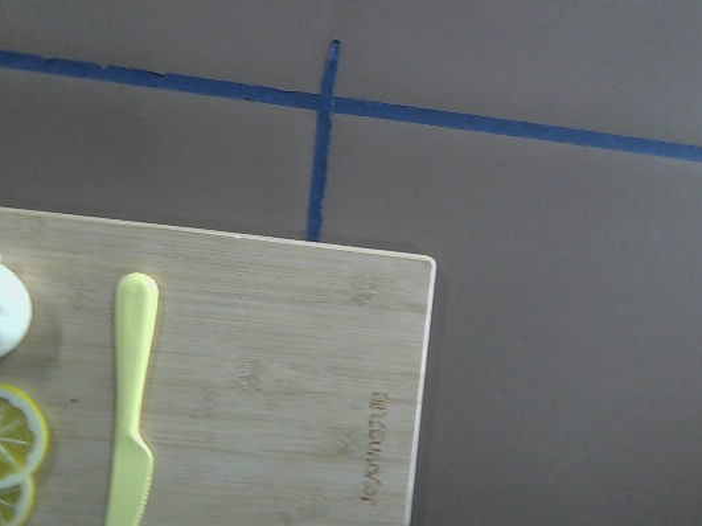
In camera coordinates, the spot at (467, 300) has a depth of 39.4 centimeters.
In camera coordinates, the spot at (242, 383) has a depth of 37.6 centimeters.
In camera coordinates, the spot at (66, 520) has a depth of 36.7 centimeters.
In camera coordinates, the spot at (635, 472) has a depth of 41.3 centimeters.
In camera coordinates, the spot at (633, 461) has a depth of 41.3 centimeters.
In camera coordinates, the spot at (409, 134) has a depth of 38.4 centimeters.
